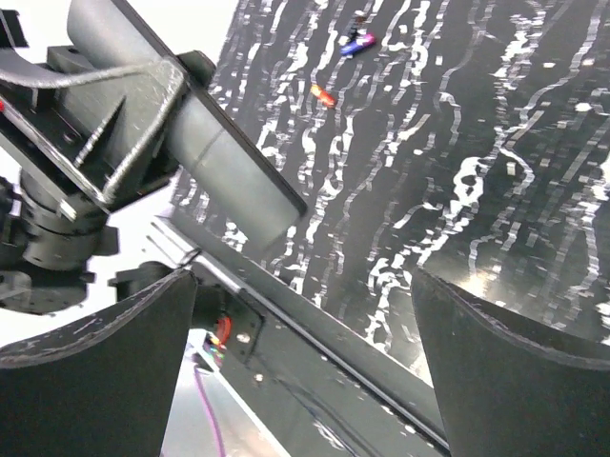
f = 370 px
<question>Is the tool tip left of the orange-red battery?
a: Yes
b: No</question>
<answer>a: Yes</answer>
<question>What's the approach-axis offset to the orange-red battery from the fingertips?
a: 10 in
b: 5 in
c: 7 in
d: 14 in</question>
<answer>d: 14 in</answer>
